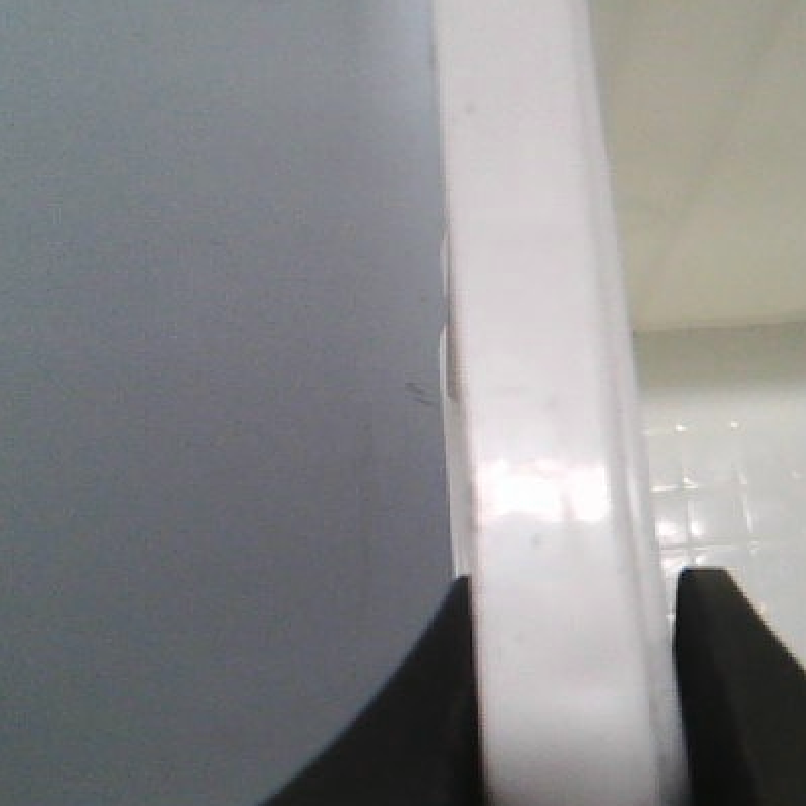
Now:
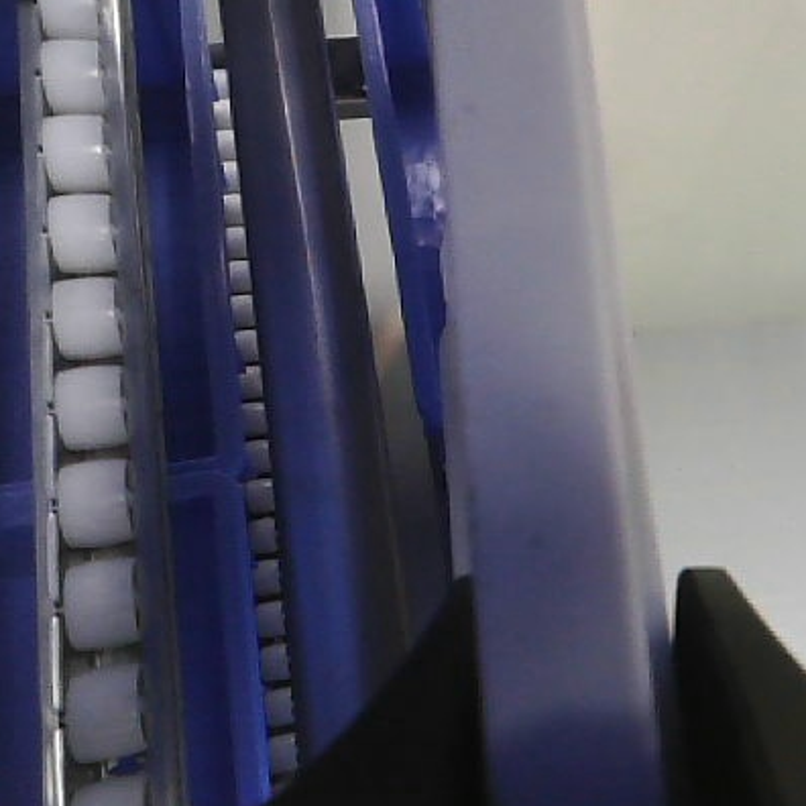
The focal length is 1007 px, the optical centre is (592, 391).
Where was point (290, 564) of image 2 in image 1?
moved
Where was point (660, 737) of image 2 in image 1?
moved
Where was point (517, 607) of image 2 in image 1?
moved
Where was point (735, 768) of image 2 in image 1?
on the gripper
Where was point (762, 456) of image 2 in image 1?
[767, 462]
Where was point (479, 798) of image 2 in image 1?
on the gripper
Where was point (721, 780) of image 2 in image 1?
on the gripper
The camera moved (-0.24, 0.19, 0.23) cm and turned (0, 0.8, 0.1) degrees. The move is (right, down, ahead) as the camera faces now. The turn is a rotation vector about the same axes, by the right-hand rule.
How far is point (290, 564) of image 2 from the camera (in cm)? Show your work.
Same point in image 1: it moved, so can't triangulate
Depth ≈ 30.6 cm
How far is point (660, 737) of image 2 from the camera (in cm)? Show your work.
Same point in image 1: it moved, so can't triangulate
Depth ≈ 8.9 cm
